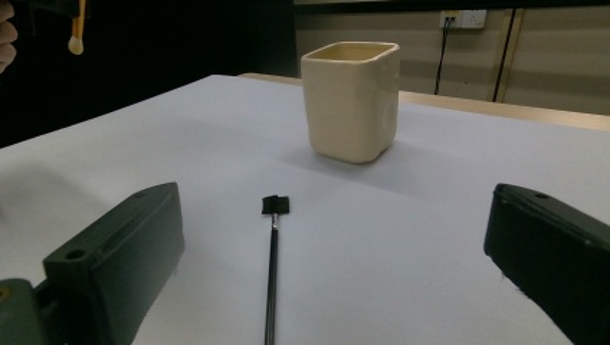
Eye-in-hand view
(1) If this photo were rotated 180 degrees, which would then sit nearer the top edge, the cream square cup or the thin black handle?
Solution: The thin black handle.
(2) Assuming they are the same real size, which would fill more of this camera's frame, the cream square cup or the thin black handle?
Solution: The thin black handle.
